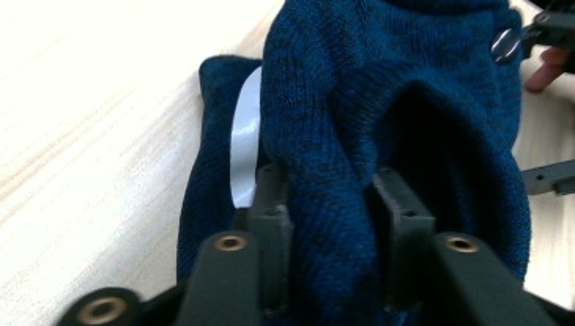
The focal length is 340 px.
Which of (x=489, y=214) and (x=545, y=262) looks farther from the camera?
(x=545, y=262)

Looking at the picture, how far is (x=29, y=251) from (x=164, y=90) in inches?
3.36

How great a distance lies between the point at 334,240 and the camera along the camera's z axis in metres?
0.078

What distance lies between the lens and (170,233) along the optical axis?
13.2cm

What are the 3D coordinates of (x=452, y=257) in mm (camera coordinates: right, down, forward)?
(32, 18, 65)

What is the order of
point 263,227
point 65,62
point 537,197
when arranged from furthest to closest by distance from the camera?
1. point 537,197
2. point 65,62
3. point 263,227

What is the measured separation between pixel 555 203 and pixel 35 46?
0.960 feet

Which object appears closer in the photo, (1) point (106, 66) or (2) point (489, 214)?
(2) point (489, 214)

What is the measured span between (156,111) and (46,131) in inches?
1.72

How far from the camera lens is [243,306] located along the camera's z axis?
0.053m

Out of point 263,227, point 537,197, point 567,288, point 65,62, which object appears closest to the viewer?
point 263,227

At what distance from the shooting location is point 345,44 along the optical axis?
0.109 m

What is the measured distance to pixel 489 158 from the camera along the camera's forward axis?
0.092 m

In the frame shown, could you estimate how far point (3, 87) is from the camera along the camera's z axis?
0.474 feet

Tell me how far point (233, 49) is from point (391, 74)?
118 millimetres

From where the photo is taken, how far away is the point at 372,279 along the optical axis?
0.078 m

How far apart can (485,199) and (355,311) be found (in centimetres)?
5.2

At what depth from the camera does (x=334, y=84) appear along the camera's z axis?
0.101 metres

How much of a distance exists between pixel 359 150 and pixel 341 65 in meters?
0.032

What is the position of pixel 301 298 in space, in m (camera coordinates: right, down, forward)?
(0.003, 0.031, 0.077)

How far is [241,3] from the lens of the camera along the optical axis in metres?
0.205

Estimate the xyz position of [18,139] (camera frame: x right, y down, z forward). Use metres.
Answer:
(-0.106, -0.009, 0.137)

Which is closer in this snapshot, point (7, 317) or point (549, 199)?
point (7, 317)
